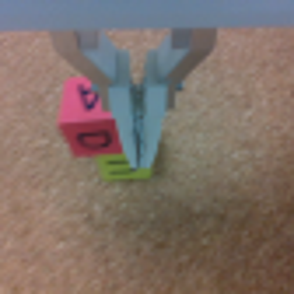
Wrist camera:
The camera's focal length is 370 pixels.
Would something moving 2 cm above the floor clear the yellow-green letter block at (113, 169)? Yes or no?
no
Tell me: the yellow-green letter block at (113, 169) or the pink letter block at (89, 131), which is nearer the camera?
pink letter block
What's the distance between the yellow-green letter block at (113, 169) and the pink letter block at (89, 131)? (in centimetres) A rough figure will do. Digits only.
5
